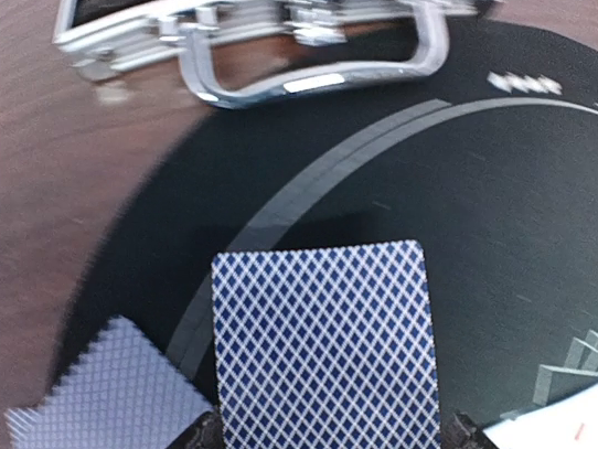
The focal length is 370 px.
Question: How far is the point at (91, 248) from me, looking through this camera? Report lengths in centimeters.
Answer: around 13.0 cm

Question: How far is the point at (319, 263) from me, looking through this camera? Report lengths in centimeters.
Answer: around 9.9 cm

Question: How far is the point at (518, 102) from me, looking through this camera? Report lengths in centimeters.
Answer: around 14.5 cm

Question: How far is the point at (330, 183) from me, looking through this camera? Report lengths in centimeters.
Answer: around 13.4 cm

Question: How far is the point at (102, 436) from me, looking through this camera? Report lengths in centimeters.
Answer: around 10.8 cm

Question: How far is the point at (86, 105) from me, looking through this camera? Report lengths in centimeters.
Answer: around 14.6 cm

